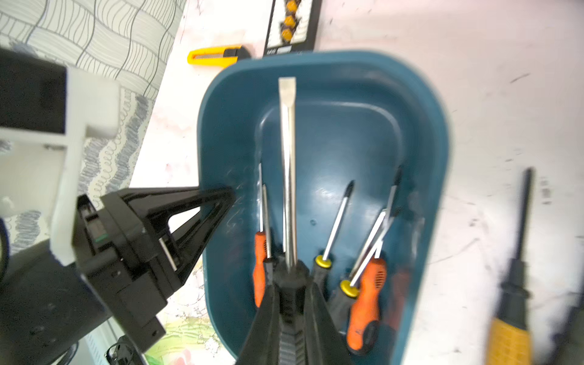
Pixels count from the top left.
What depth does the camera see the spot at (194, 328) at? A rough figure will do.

Approx. 31 centimeters.

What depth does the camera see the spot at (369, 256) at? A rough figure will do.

Approx. 17 centimeters.

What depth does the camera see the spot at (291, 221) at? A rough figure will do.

Approx. 9 centimeters.

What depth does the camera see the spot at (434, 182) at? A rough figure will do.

Approx. 9 centimeters.

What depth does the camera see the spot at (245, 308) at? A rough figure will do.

Approx. 23 centimeters.

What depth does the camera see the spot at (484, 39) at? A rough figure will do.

Approx. 18 centimeters.

